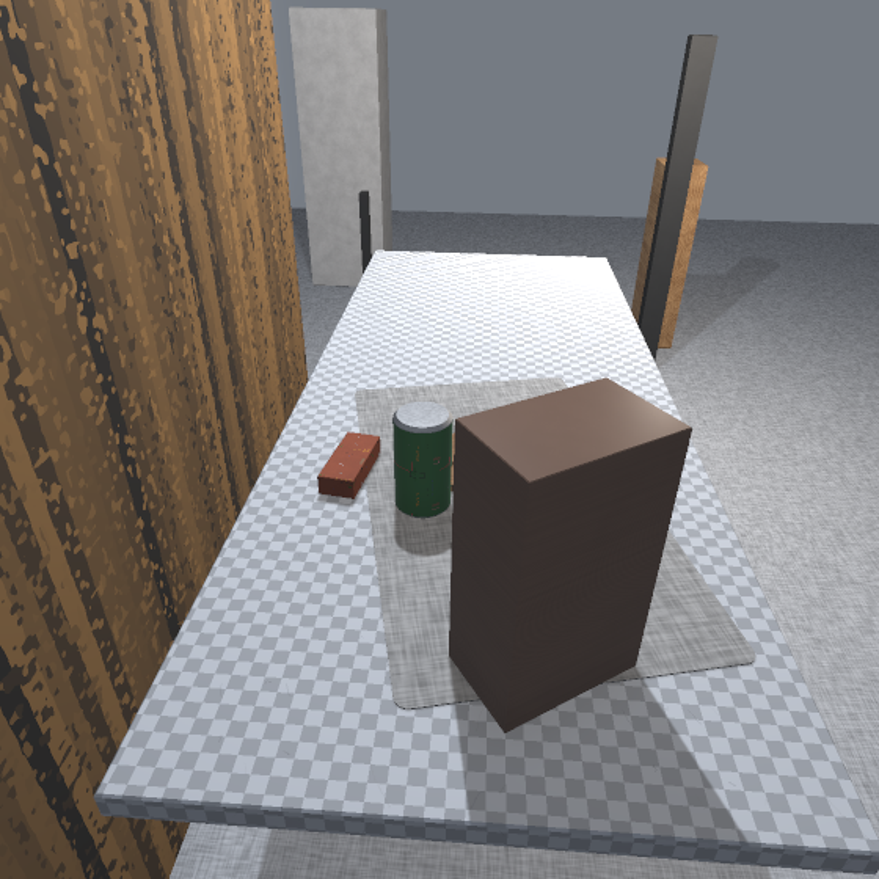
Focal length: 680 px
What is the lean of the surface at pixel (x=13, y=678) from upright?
0°.
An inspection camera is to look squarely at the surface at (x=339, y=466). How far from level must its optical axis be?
90°.
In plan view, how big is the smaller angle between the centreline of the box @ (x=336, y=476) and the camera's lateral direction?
77°.
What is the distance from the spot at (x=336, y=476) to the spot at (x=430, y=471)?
0.129 m.
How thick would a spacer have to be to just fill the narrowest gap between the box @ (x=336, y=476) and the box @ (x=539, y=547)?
0.259 m.
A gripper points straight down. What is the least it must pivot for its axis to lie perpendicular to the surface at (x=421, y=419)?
1°.
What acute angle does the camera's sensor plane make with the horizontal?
58°.
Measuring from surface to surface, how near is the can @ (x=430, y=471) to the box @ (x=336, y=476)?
0.049 m.
